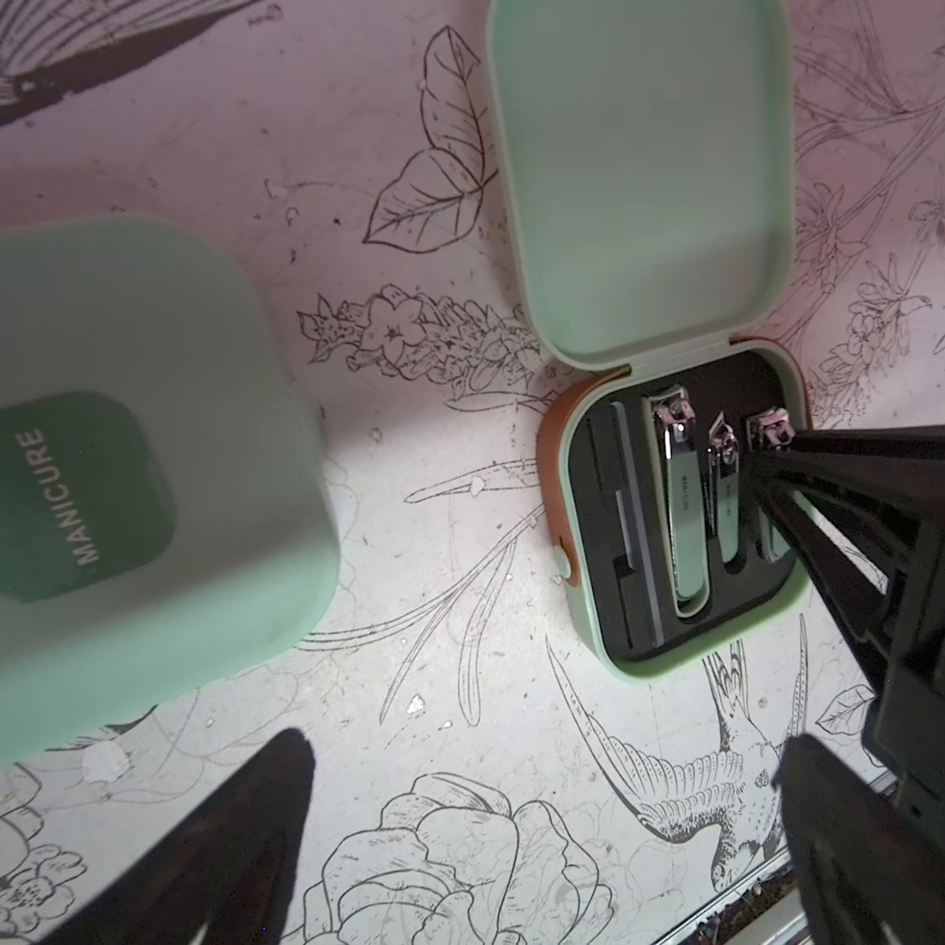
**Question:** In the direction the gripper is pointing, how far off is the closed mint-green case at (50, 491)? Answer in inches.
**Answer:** 1.6 in

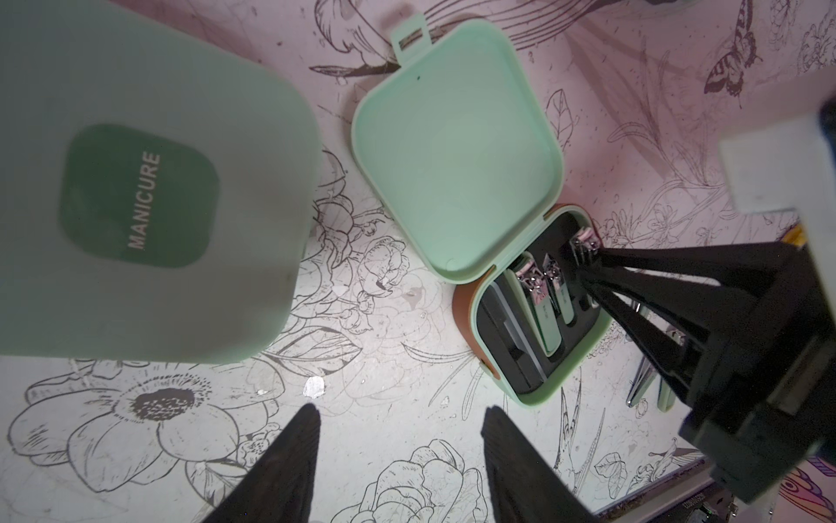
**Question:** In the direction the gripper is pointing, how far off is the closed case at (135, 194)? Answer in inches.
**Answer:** 1.3 in

